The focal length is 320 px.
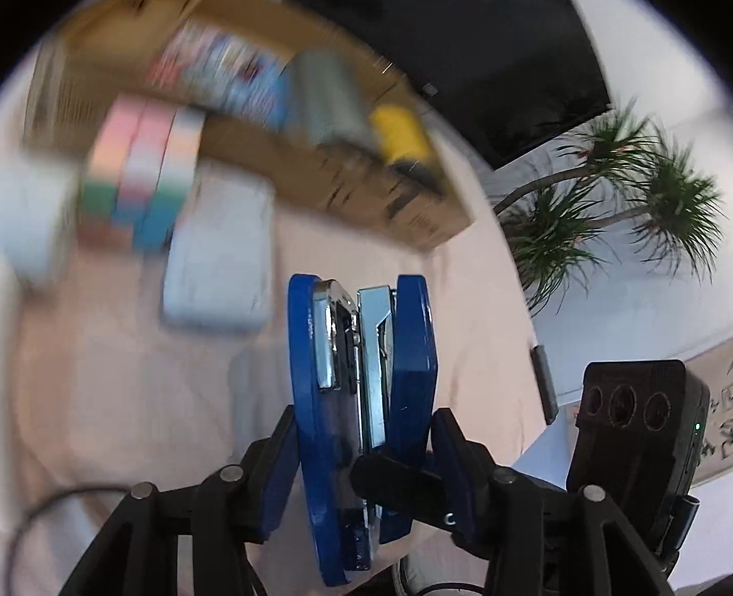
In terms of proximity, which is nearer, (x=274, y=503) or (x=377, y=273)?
(x=274, y=503)

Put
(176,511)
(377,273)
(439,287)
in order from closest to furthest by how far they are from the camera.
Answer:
(176,511), (377,273), (439,287)

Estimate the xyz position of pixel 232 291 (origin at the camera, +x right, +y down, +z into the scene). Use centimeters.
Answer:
(-7.2, -0.4, 15.9)

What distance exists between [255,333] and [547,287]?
4.976 ft

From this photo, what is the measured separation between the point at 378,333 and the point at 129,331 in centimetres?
12.5

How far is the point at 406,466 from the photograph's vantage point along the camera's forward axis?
108 millimetres

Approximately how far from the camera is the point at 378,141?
0.227 m

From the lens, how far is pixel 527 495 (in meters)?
0.060

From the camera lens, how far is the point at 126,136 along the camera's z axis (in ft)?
0.344

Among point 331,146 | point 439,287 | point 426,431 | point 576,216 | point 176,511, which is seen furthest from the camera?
point 576,216

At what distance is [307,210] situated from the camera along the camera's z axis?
256mm

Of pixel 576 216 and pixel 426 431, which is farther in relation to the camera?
pixel 576 216

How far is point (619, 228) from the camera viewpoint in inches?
51.38

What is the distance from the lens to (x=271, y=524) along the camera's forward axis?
6.4cm

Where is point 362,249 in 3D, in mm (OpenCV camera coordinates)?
(-4, -45, 296)

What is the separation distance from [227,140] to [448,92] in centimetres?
99.4

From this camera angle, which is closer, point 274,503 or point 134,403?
point 274,503

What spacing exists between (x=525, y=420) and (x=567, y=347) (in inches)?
54.46

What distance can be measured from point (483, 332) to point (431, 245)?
166 mm

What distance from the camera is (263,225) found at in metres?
0.189

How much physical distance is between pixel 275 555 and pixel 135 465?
92 millimetres

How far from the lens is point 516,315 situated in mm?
640

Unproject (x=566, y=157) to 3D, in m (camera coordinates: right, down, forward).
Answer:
(0.943, -0.687, 1.176)
